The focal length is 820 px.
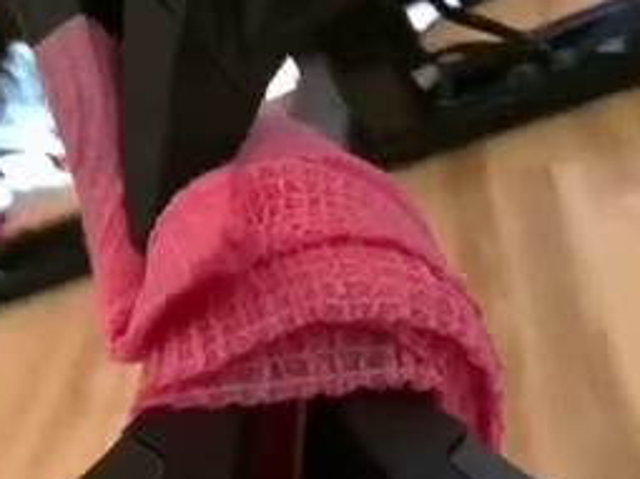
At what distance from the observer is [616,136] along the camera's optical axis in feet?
1.467

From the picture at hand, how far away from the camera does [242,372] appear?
87 mm

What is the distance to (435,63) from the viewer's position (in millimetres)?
535

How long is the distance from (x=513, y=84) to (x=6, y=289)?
401 millimetres

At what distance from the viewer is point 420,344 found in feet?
0.298

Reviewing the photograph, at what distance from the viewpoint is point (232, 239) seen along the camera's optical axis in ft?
0.325

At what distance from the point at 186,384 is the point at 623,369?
0.924 ft

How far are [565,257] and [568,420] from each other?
0.094m

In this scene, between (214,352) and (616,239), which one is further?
(616,239)

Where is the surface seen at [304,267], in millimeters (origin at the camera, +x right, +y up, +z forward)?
(-2, -3, 94)

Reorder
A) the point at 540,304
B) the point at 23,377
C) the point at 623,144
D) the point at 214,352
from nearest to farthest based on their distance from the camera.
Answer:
the point at 214,352 < the point at 540,304 < the point at 623,144 < the point at 23,377

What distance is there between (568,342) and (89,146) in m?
0.264

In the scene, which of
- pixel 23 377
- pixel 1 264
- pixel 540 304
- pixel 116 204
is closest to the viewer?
pixel 116 204

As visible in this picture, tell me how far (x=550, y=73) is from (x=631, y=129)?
0.194ft

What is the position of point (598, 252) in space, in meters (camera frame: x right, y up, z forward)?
(0.121, -0.005, 0.388)

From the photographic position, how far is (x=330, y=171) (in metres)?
0.110

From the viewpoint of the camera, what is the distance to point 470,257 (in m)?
0.424

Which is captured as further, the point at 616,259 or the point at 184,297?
the point at 616,259

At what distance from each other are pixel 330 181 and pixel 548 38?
446 mm

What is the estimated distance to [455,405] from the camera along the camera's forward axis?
9.1 centimetres

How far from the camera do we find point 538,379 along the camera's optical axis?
1.131ft

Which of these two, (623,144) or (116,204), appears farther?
(623,144)

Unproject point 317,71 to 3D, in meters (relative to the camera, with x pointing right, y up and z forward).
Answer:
(-0.003, 0.100, 0.487)
